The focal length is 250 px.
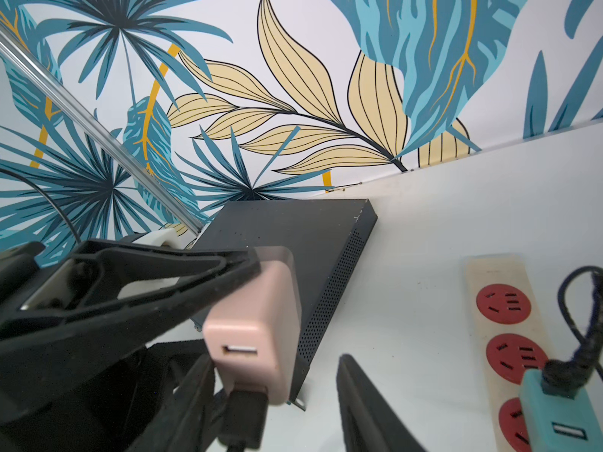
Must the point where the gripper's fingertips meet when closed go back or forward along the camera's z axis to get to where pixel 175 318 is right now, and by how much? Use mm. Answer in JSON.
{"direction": "back", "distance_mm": 17}

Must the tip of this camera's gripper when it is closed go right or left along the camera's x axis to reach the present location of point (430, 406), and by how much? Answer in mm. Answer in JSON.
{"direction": "right", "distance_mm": 128}

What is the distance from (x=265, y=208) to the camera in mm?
569

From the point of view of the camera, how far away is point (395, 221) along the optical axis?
1.378 feet

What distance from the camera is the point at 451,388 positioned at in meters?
0.256

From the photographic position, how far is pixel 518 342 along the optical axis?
230 millimetres

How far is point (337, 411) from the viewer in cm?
28.5

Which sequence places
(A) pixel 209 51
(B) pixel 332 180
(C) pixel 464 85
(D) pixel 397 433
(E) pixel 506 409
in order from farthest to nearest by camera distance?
(B) pixel 332 180
(A) pixel 209 51
(C) pixel 464 85
(E) pixel 506 409
(D) pixel 397 433

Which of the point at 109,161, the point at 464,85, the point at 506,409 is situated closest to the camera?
the point at 506,409

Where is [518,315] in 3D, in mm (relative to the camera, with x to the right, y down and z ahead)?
(185, 72, 242)

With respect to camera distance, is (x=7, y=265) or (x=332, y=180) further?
(x=332, y=180)

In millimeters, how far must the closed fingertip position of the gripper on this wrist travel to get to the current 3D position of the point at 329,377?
250

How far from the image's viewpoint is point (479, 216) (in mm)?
355

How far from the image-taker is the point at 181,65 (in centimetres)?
47.0

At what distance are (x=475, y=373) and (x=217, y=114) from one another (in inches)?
22.03

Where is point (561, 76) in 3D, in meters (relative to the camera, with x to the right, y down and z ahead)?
(0.329, -0.179, 0.360)

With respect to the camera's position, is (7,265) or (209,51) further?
(209,51)

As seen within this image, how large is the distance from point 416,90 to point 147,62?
1.667ft

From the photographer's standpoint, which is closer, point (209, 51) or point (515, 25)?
point (515, 25)

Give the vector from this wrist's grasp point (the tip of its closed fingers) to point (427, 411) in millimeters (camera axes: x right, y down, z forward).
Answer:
(125, 112, 157)

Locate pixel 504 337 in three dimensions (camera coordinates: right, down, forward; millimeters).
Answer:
(170, 88, 236)

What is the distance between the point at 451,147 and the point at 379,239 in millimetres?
199

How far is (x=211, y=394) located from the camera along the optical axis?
3.48 inches

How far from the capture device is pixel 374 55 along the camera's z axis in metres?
0.390

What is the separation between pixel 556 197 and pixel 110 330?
0.431 metres

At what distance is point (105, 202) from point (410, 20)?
0.771 metres

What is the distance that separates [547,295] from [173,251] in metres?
0.333
